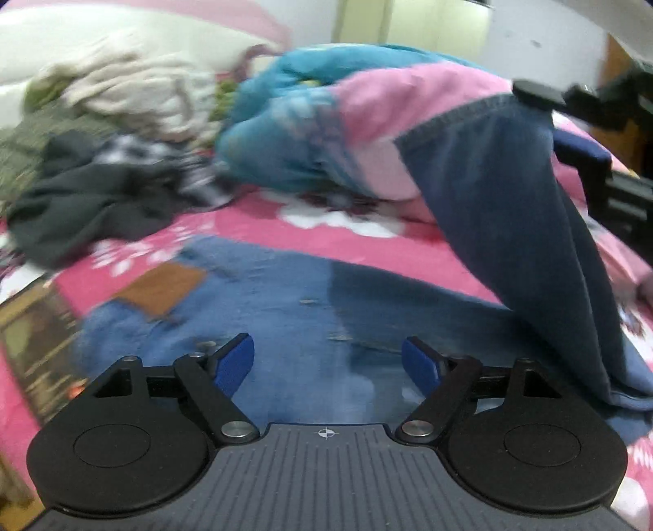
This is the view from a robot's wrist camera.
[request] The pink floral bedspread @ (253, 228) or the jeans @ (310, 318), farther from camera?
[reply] The pink floral bedspread is the more distant one.
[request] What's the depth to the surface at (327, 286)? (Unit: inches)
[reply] Its depth is about 9.5 inches.
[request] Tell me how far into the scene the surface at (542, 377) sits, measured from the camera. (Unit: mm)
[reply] Its depth is about 75 millimetres.
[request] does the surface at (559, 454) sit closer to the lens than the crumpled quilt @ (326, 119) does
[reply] yes
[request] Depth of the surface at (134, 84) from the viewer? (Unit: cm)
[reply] It's 39.7 centimetres away.
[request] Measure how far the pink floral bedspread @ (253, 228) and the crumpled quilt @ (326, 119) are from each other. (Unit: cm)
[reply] Roughly 15.5 centimetres.
